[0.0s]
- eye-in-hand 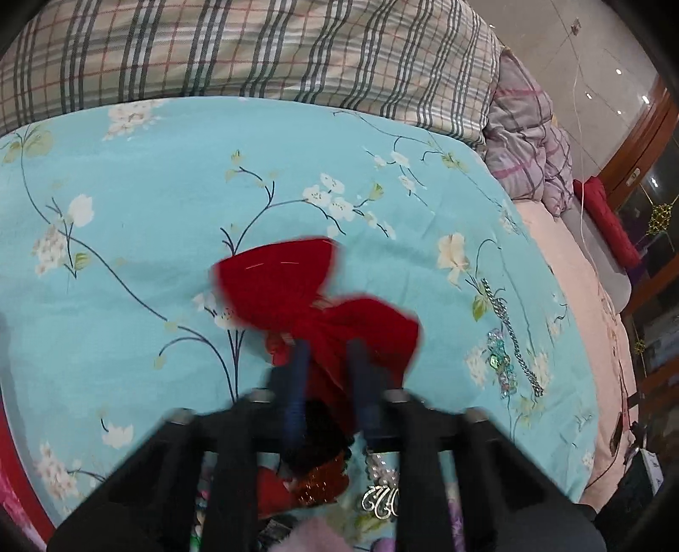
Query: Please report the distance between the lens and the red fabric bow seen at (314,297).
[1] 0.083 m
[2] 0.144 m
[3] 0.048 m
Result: 2
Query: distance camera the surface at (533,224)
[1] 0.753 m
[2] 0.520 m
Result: 2
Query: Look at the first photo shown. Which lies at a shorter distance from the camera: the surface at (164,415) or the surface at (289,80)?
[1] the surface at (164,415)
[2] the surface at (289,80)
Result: 1
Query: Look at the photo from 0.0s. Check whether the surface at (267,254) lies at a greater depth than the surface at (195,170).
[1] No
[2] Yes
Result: 1
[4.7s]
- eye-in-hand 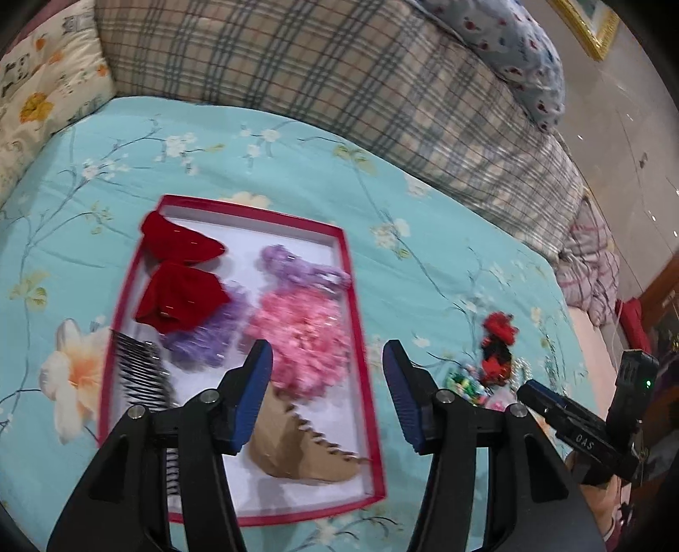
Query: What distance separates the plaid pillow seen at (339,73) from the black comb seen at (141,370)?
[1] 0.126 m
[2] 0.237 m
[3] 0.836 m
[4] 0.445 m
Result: 4
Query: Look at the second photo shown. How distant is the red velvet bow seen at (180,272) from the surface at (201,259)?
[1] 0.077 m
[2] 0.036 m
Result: 2
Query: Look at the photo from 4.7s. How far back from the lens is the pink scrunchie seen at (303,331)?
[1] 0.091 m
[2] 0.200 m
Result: 2
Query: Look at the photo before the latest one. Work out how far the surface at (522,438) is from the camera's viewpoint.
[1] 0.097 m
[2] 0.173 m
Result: 2
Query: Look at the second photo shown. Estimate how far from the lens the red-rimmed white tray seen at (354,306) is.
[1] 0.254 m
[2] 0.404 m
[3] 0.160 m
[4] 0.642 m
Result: 1
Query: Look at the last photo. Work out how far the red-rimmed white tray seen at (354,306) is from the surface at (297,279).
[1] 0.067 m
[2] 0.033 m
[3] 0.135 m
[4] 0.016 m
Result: 1
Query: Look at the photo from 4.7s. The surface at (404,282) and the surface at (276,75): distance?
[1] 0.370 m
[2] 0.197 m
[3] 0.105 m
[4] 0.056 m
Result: 1
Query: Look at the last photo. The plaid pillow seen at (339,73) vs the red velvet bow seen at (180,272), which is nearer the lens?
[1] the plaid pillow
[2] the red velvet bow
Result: 2
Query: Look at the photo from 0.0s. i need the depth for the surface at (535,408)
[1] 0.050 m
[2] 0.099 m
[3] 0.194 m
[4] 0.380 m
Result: 3
